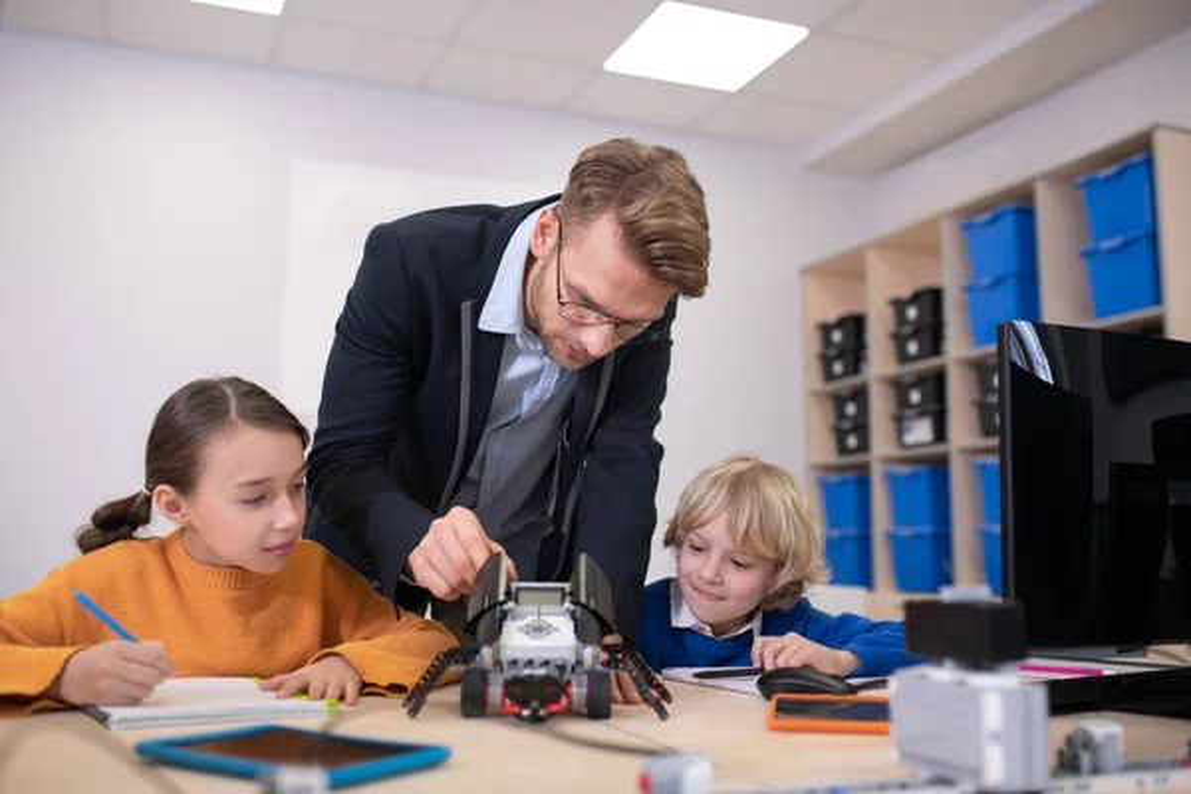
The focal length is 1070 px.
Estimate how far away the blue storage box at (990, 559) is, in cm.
354.9
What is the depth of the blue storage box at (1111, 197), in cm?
314.6
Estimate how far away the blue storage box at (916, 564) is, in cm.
390.6
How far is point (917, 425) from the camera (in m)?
3.896
